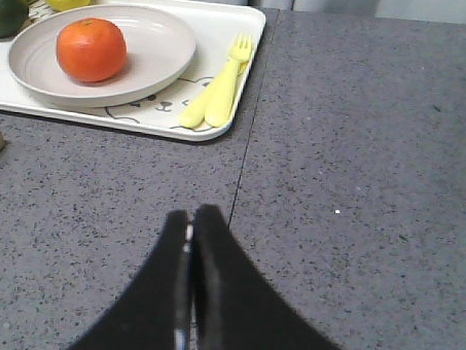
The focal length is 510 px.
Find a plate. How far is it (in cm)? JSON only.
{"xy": [159, 39], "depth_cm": 60.0}
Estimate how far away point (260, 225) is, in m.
0.37
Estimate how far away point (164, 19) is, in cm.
60.4
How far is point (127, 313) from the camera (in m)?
0.07
